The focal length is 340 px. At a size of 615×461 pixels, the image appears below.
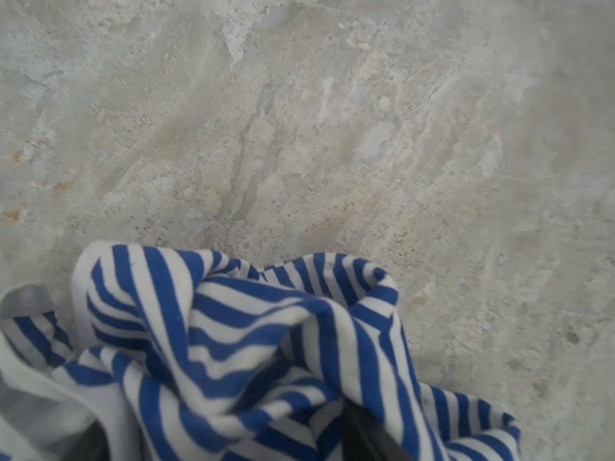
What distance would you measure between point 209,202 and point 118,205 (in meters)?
0.043

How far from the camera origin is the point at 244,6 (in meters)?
0.175

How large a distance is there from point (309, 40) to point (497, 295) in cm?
14.5

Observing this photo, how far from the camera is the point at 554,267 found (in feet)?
0.596

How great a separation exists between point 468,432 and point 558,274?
0.265 feet

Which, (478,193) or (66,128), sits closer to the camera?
(66,128)

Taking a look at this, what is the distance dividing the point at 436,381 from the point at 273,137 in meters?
0.125

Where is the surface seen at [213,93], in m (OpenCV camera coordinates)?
(-0.048, -0.065, 0.164)

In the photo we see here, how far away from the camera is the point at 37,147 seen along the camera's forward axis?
0.465 ft

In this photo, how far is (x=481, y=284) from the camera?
174mm

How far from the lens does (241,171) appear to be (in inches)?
6.31

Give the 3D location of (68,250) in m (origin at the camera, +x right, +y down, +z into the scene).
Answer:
(-0.111, 0.009, 0.138)

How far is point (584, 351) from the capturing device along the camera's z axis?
0.177 m

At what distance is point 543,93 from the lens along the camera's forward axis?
0.647 feet

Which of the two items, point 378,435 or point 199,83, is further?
point 199,83

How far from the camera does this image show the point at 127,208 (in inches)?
5.76

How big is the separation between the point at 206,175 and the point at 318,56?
8.3 cm

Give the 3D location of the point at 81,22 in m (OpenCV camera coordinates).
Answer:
(-0.119, -0.103, 0.156)

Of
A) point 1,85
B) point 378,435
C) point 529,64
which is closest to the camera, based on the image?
point 378,435

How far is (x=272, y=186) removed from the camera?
16.2cm

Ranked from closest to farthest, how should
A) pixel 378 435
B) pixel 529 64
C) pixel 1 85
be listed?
pixel 378 435
pixel 1 85
pixel 529 64
